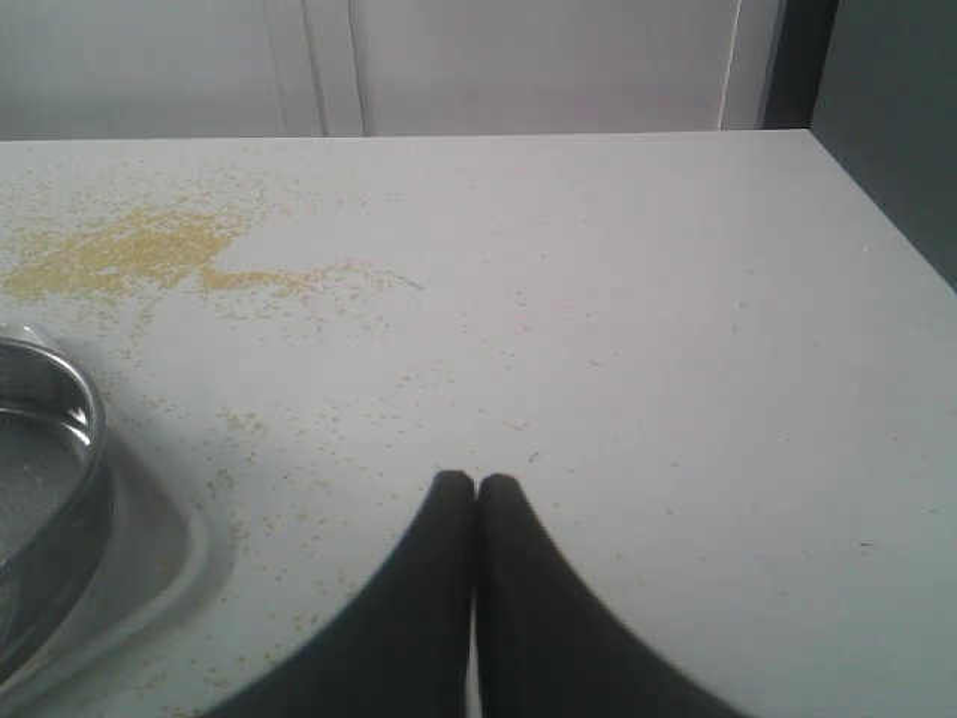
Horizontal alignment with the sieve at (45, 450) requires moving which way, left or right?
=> left
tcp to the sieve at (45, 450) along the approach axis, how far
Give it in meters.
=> 0.218 meters
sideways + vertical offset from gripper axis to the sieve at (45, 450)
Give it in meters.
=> left 0.206 meters, then down 0.110 meters
